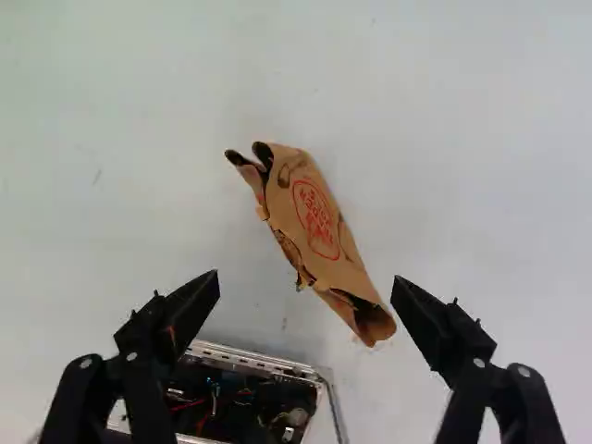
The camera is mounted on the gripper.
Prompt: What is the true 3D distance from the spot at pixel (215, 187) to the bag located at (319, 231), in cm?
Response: approximately 38.9 cm

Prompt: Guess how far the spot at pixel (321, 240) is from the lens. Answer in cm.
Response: approximately 44.5 cm

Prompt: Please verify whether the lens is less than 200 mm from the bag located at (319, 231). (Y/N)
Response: N

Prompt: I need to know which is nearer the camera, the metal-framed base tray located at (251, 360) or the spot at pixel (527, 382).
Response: the spot at pixel (527, 382)

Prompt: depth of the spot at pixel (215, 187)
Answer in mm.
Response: approximately 668 mm

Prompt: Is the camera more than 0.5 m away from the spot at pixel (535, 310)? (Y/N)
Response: Y

